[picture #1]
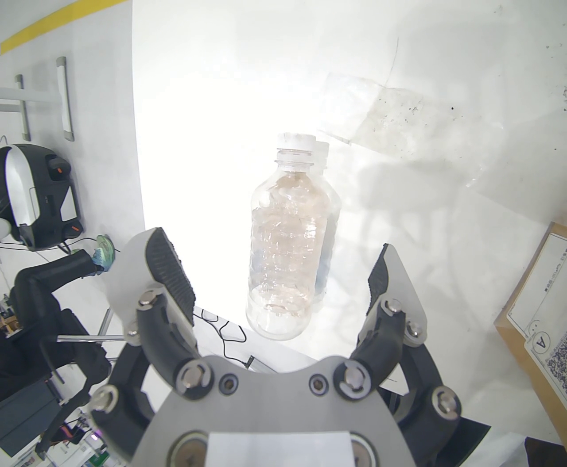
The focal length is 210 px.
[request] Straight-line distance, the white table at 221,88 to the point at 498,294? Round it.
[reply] I'd say 0.31 metres.
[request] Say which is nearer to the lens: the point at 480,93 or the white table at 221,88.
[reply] the point at 480,93
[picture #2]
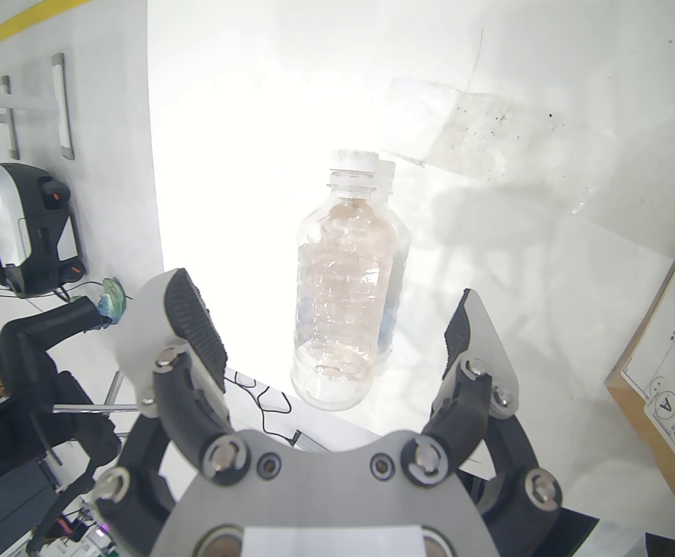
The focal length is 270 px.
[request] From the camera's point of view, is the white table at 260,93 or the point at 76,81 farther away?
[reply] That's the point at 76,81.
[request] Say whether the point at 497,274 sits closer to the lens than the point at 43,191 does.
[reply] Yes
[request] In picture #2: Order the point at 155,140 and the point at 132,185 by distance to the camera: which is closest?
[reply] The closer one is the point at 155,140.
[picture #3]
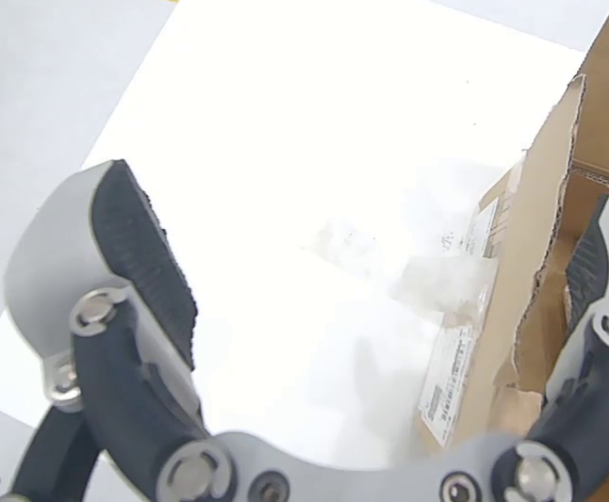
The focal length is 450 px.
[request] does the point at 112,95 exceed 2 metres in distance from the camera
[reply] No
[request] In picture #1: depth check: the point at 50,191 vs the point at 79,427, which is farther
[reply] The point at 79,427 is further.
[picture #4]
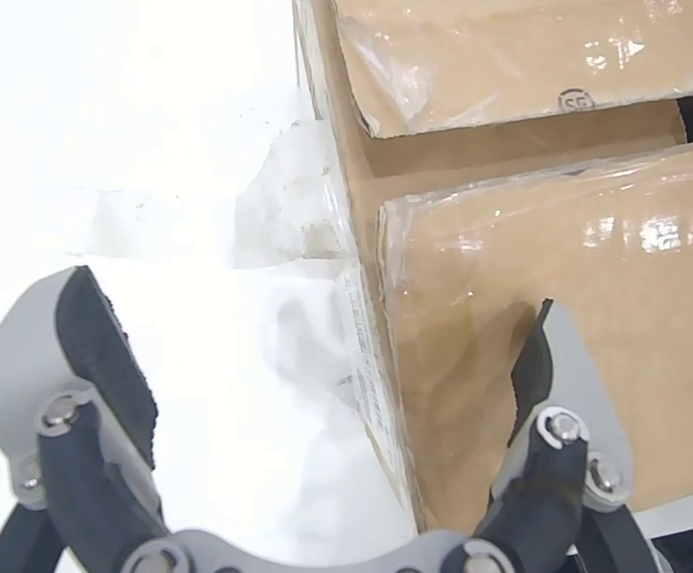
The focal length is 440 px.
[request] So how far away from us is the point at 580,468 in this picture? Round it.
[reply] Approximately 0.08 metres.
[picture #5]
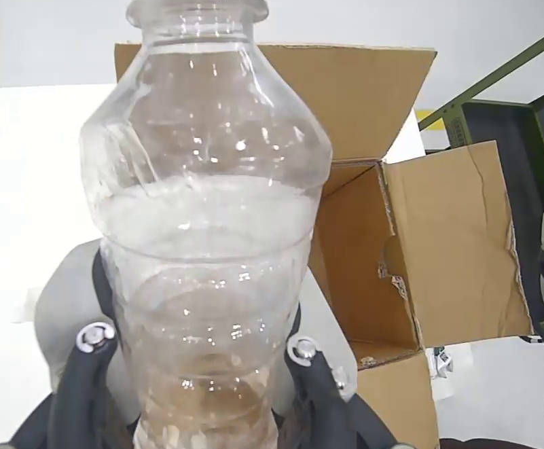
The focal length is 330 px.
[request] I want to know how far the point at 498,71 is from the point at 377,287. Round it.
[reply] The distance is about 0.79 metres.
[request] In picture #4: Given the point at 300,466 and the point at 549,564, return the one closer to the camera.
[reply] The point at 549,564, it seems.
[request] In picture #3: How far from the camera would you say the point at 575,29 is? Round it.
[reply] It's about 1.09 metres away.
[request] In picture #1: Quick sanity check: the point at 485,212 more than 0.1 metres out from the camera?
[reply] Yes
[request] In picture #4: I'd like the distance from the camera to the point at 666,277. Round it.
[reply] It's about 0.13 metres away.
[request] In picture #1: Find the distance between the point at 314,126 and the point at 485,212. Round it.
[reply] Looks like 0.15 metres.
